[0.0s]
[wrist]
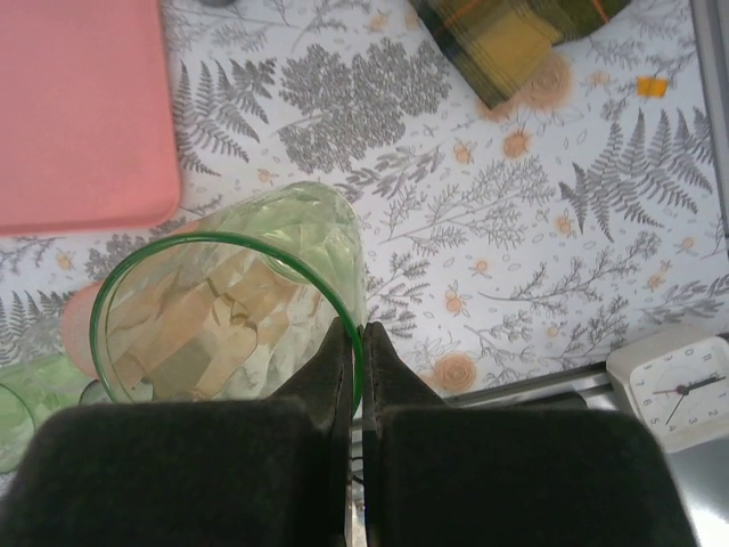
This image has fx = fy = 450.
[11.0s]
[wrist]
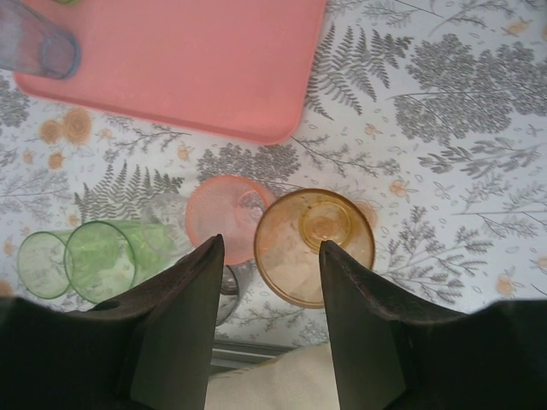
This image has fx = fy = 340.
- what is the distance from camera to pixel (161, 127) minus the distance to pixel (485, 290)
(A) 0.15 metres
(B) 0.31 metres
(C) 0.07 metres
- C
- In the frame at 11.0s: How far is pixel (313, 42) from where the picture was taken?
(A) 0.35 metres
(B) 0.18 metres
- A
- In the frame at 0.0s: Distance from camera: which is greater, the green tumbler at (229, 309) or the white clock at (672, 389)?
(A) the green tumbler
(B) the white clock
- B
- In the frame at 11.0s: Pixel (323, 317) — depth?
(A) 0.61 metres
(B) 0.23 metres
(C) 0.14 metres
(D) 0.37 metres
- D
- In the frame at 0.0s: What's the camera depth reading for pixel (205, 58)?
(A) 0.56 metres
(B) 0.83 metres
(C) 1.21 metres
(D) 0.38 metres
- D
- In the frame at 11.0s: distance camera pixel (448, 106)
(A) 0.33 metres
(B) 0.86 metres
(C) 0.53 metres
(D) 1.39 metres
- A
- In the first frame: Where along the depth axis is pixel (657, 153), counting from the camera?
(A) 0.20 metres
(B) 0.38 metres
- B
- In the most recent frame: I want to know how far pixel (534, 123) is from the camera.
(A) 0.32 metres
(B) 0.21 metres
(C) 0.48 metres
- A
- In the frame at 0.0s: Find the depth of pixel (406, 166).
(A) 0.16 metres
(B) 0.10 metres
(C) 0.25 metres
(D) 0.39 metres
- D
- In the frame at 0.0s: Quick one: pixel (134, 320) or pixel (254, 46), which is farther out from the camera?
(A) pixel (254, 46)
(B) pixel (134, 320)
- A
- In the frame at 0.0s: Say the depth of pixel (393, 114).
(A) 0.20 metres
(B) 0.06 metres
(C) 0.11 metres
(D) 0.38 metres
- D
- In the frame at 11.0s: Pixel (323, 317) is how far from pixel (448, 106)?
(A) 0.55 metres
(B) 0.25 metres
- B
